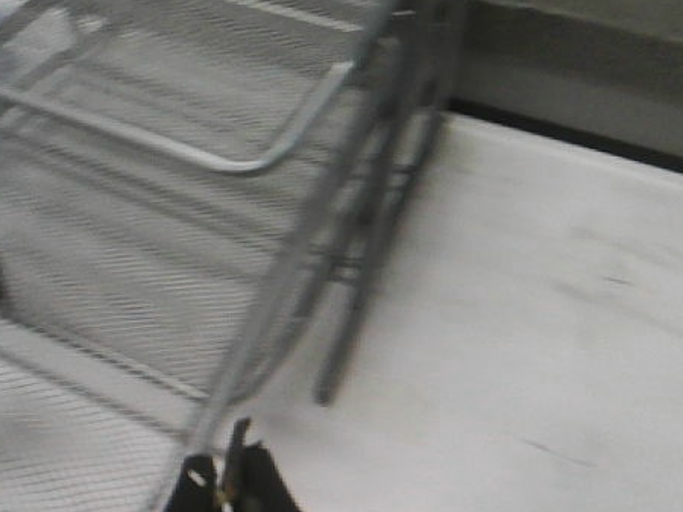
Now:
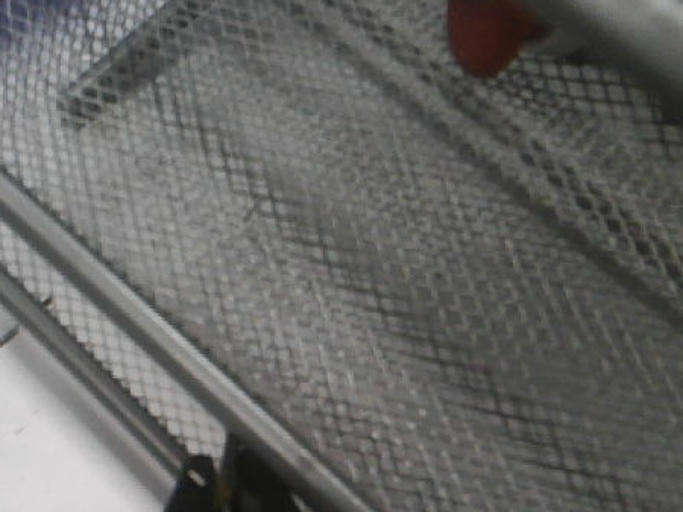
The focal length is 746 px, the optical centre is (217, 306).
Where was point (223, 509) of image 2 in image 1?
on the gripper
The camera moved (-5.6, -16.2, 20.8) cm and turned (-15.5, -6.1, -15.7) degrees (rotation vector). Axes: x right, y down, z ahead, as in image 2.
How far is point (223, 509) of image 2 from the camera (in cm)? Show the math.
Match in image 1: it moves with the camera, so can't triangulate
Depth ~ 9.4 cm
